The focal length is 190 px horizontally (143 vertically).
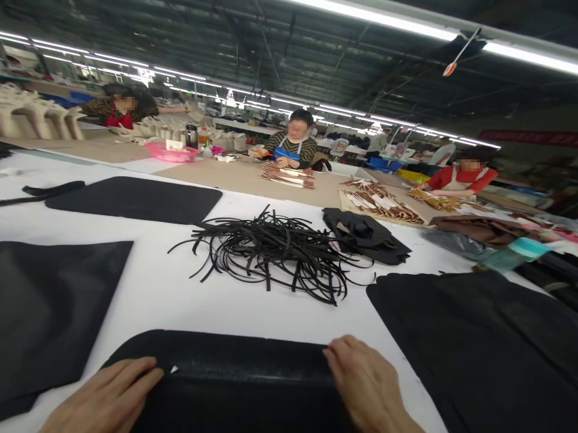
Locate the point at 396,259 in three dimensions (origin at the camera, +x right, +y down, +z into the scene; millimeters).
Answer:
(345, 181, 616)

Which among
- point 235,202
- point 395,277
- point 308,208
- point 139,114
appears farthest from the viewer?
point 139,114

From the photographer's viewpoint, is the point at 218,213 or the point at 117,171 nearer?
the point at 218,213

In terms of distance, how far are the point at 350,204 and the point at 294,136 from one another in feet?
2.82

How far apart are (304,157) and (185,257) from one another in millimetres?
1331

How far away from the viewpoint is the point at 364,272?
0.56 metres

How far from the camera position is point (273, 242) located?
1.682 ft

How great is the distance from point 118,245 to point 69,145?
1.15m

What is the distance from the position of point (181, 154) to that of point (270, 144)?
0.72m

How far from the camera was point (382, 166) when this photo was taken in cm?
489.3

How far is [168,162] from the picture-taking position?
1.04 m

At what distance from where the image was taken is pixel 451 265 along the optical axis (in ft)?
2.36

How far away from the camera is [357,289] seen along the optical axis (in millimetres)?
494

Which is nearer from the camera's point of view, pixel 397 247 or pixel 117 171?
pixel 397 247

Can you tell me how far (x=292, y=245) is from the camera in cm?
49.6

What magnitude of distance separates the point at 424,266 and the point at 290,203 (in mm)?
597

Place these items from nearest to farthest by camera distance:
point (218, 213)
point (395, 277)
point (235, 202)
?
1. point (395, 277)
2. point (218, 213)
3. point (235, 202)

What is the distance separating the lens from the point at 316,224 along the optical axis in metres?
0.75

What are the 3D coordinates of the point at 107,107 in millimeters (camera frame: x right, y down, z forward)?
(-1541, -1227, 1499)

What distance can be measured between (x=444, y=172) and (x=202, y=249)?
2362 mm

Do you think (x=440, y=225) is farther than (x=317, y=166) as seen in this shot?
No

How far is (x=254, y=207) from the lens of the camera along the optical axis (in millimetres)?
755

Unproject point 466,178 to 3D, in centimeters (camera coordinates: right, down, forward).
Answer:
(159.2, -46.3, 165.9)
